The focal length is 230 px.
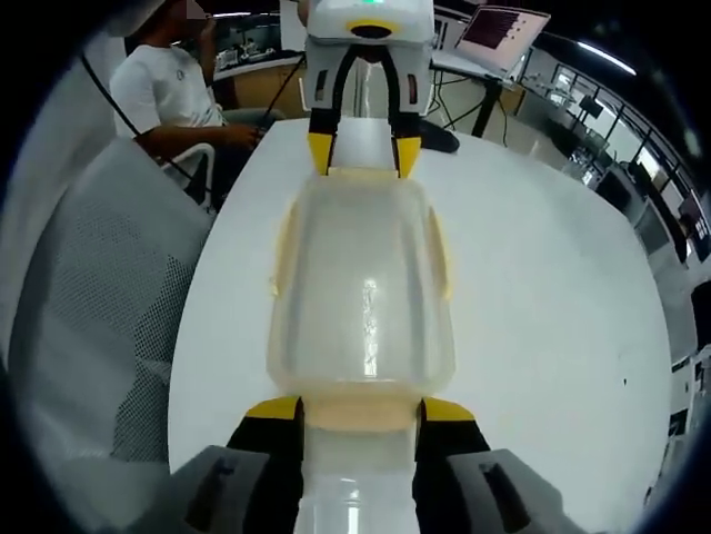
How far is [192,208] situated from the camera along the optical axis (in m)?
0.21

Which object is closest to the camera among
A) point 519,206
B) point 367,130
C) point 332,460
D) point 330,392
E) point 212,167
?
point 330,392

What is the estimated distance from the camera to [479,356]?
17.7cm

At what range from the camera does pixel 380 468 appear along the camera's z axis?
0.14 metres

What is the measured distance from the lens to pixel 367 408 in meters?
0.11

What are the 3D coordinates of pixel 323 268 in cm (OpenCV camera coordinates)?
(-2.1, -1.1, 15.1)

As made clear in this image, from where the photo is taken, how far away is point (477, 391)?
0.16 metres

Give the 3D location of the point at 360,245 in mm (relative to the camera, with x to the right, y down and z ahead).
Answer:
(3, -28, 159)

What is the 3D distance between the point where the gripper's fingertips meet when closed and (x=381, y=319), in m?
0.04

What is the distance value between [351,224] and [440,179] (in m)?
0.19

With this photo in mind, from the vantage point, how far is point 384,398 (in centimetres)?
11.1

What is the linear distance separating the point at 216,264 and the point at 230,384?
4.71 inches

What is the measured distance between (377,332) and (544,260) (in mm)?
259

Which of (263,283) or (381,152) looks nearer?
(263,283)

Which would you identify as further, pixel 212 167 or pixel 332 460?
pixel 212 167

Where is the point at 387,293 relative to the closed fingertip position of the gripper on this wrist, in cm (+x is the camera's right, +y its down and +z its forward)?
(0.7, -5.1, 1.6)

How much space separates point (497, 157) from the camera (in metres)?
0.34

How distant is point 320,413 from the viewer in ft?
0.36

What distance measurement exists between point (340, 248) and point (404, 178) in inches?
3.68

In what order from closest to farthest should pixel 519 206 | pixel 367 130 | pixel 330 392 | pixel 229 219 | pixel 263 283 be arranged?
pixel 330 392
pixel 263 283
pixel 229 219
pixel 519 206
pixel 367 130

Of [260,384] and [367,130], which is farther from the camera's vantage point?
[367,130]

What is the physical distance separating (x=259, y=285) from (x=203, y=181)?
688 mm

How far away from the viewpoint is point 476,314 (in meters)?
0.20

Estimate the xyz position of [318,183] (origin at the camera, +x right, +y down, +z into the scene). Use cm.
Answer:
(-3.3, -8.9, 18.7)

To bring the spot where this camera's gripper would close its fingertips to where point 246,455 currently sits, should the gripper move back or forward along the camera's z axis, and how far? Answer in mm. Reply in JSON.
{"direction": "back", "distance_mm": 77}

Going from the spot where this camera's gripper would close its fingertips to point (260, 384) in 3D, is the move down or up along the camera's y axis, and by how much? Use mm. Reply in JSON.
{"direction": "down", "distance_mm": 22}

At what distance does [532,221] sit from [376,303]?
292mm
